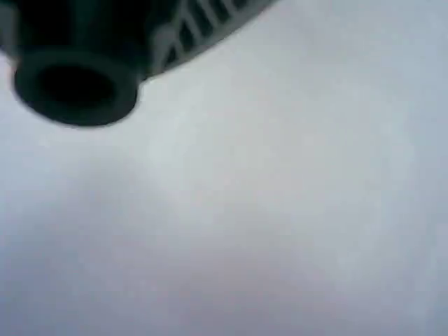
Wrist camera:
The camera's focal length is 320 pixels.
(1) Point column 356, row 36 — depth in mm?
Solution: Around 150 millimeters
(2) point column 371, row 38 further than 70 millimeters from cam
(Y/N)
Solution: Y
(3) What's the spatial distance between point column 342, row 47 and point column 356, row 36 in mm?
Solution: Around 8 millimeters
(4) How far is point column 341, row 70 from where the picture was taken in mm?
Solution: Around 157 millimeters
(5) From this vantage point, how far off is point column 342, row 47 in mm?
Solution: Around 152 millimeters
(6) Depth of point column 346, row 43 from the viewer in mm?
Solution: Around 152 millimeters
